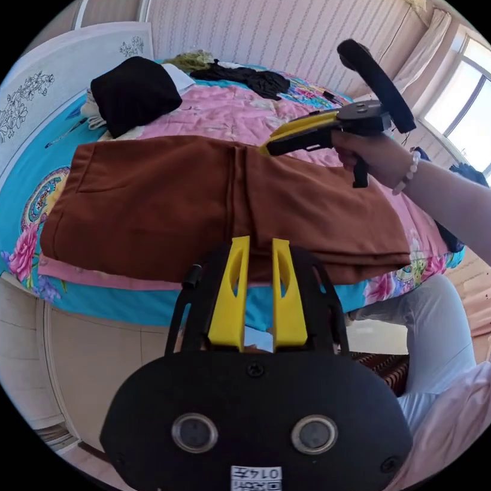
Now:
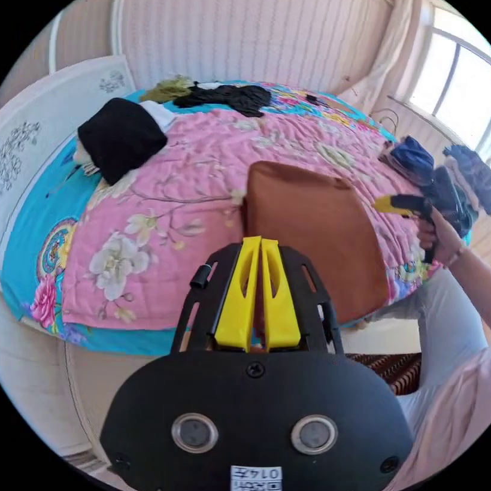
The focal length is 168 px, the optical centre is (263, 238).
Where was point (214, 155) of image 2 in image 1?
[226, 124]
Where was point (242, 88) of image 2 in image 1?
[261, 72]
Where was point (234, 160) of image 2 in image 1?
[246, 132]
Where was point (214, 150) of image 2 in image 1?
[227, 120]
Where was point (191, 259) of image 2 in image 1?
hidden
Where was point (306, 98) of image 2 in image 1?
[324, 94]
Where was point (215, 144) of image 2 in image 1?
[228, 115]
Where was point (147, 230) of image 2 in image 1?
hidden
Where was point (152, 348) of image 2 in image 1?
[131, 313]
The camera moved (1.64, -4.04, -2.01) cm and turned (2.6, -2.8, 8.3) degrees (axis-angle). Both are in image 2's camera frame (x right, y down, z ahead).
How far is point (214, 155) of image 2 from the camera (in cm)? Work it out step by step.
Match in image 1: (226, 124)
Lens distortion: too large to triangulate
Depth ≈ 41.2 cm
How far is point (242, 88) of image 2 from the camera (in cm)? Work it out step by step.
Match in image 1: (261, 72)
Lens distortion: too large to triangulate
Depth ≈ 80.2 cm
